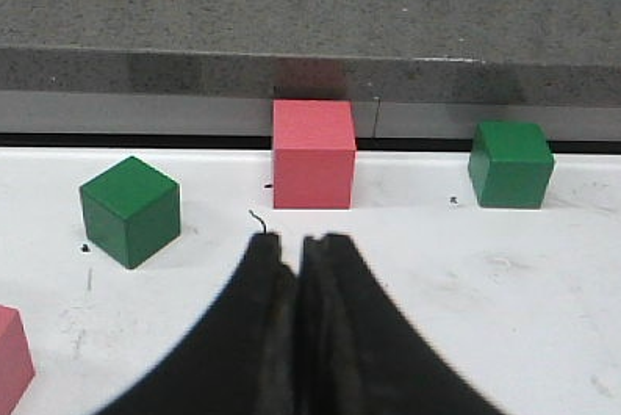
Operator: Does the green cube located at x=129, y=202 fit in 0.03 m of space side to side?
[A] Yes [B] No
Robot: [B]
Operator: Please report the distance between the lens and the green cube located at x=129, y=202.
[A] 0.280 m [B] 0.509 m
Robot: [B]
